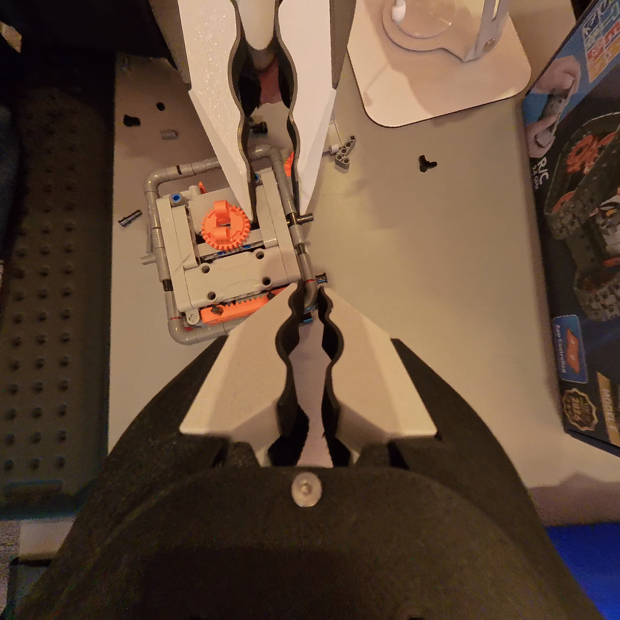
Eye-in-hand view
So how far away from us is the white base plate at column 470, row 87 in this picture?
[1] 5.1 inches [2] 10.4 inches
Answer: 2
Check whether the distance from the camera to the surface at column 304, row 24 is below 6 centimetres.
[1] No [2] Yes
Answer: 1
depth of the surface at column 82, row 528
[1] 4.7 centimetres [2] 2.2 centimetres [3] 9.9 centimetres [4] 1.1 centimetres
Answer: 1
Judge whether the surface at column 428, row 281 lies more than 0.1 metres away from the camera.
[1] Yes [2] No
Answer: 1
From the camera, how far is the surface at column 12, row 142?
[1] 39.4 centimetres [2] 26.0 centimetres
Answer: 2
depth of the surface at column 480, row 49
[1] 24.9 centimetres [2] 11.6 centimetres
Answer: 1
